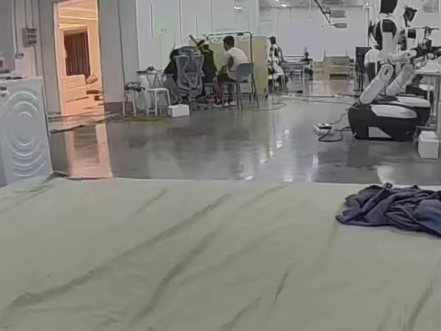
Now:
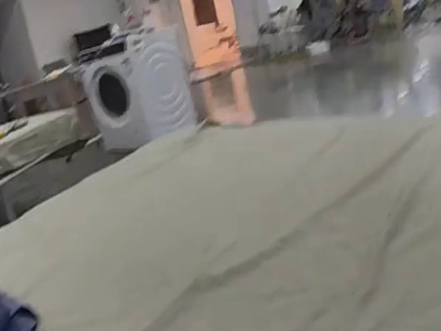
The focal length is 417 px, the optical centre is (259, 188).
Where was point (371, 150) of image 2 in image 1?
[183, 207]
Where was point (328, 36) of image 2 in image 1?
[190, 99]
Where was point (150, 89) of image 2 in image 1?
[10, 135]
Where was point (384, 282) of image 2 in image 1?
[159, 303]
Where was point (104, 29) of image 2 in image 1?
out of view
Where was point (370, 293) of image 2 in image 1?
[147, 310]
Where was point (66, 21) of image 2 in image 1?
out of view
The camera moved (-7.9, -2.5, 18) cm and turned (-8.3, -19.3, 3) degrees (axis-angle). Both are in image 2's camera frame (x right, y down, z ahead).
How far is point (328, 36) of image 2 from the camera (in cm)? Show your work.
Same point in image 1: (190, 99)
Lens distortion: too large to triangulate
Depth ≈ 658.8 cm
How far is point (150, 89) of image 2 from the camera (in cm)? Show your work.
Same point in image 1: (10, 135)
Lens distortion: too large to triangulate
Depth ≈ 290.1 cm
